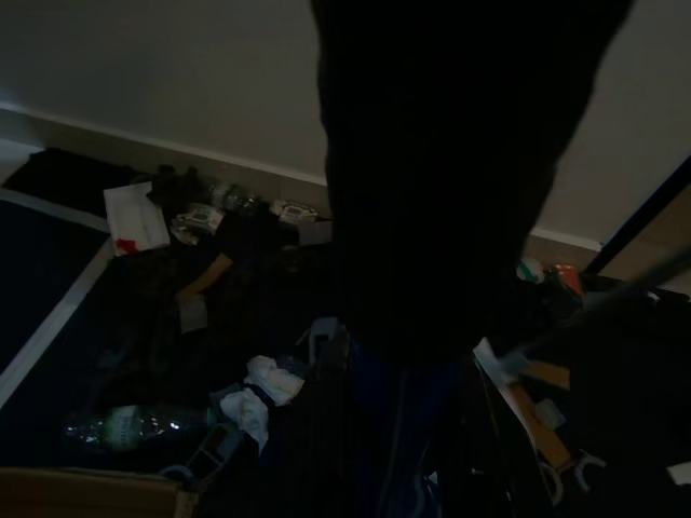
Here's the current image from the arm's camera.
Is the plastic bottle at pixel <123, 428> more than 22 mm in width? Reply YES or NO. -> YES.
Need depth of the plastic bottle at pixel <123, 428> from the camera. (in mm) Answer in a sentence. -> The plastic bottle at pixel <123, 428> sits 599 mm from the camera.
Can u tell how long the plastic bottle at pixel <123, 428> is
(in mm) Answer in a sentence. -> At full length, the plastic bottle at pixel <123, 428> measures close to 200 mm.
